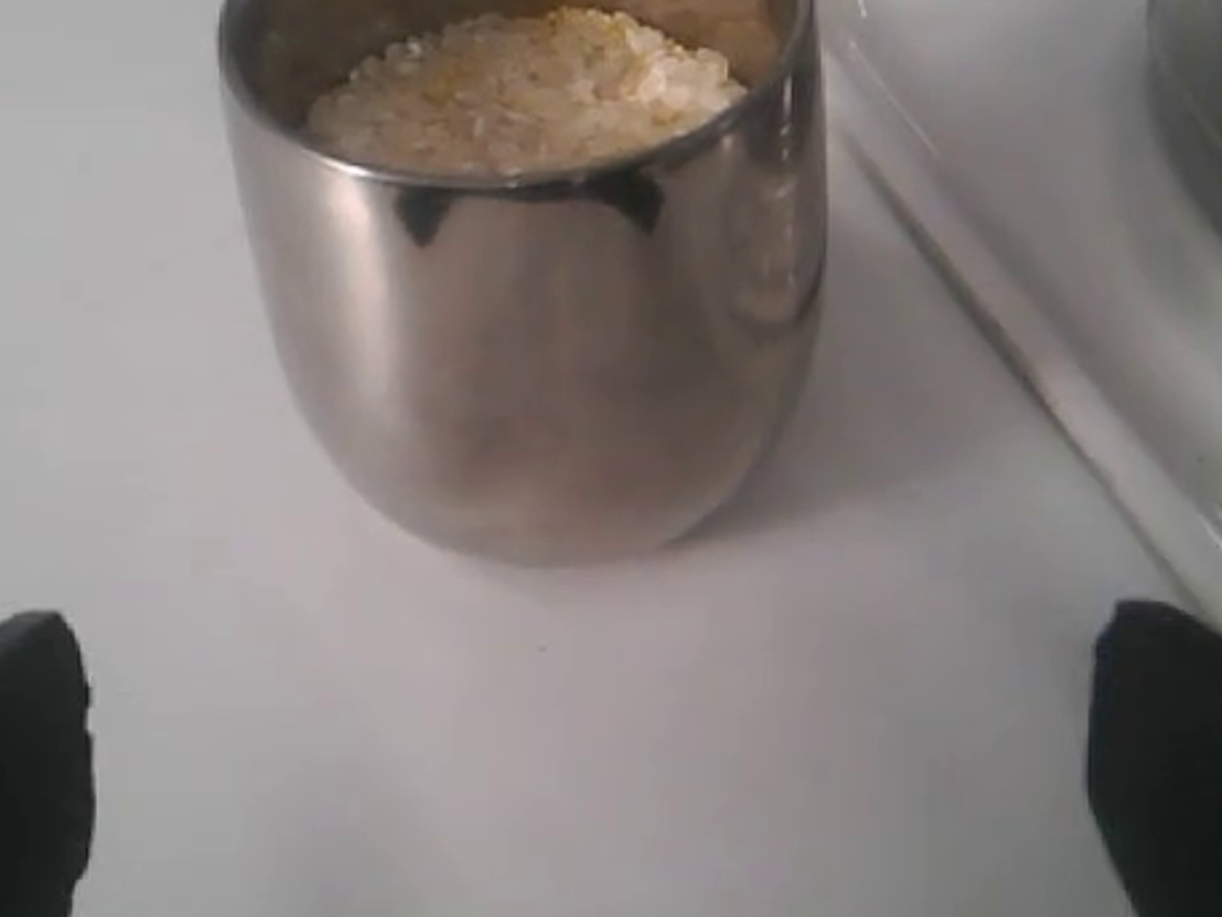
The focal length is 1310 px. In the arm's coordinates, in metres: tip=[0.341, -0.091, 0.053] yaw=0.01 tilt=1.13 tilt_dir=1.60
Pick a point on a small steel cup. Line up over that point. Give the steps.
Small steel cup: at (541, 367)
Going straight down, the gripper lands at: (603, 904)
Gap right in the image ≈ -0.005 m
Gap up in the image ≈ 0.040 m
Image right, in the arm's axes = (cos(yaw), sin(yaw)) = (cos(0.01), sin(0.01)) = (1.000, 0.010)
Image up, in the arm's axes = (-sin(yaw), cos(yaw)) = (-0.010, 1.000)
Move = gap right * image right + gap up * image up = -0.005 * (1.000, 0.010) + 0.040 * (-0.010, 1.000) = (-0.005, 0.040) m
Target = tip + move = (0.341, -0.091) + (-0.005, 0.040) = (0.336, -0.051) m
Distance to move = sqrt((-0.005)^2 + 0.040^2) = 0.040 m
Lined up to begin with (within 0.02 m)? 0.040 >= 0.02, so no
